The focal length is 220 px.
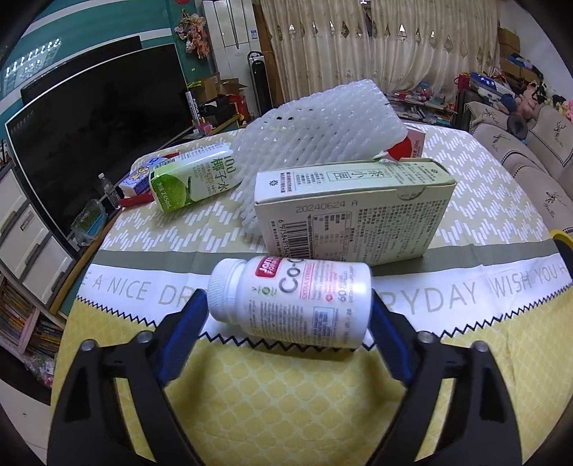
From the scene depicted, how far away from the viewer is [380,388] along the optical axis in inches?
3.69

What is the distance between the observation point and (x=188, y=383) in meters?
0.109

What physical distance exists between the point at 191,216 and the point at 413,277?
217 mm

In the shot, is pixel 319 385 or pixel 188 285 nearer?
pixel 319 385

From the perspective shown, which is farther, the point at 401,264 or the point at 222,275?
the point at 401,264

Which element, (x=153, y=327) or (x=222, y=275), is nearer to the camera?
(x=222, y=275)

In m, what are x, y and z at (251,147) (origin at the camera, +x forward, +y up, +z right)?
(0.172, 0.073, -0.028)

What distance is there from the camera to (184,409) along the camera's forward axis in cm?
9.5

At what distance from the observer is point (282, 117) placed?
152mm

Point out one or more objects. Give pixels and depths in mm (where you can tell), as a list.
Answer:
- white foam net (322, 122)
- tablecloth (287, 402): 98 mm
- pale green tea box (351, 212): 112 mm
- white pill bottle (304, 301): 96 mm
- green-and-white coconut water carton (193, 179)

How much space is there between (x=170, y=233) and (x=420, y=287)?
0.234m

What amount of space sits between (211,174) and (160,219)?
0.083m

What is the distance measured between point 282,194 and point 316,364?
98mm

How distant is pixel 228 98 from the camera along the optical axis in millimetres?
1781

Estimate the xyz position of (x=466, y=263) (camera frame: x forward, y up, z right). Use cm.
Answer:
(13.5, -2.4, 15.0)

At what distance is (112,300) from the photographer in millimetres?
159

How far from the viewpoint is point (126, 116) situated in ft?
3.480

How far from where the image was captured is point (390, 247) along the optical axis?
135 mm
